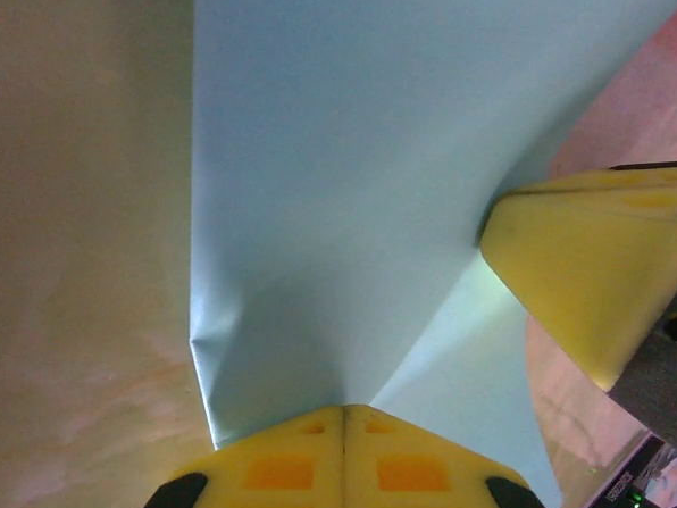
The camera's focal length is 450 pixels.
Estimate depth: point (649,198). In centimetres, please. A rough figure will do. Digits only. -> 9
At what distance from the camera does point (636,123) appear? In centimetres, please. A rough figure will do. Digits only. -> 14
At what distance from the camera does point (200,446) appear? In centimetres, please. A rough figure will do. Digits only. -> 7
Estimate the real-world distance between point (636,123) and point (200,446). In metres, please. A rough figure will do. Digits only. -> 0.16
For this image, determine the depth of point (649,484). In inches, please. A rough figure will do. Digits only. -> 16
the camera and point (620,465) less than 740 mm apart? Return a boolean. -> true
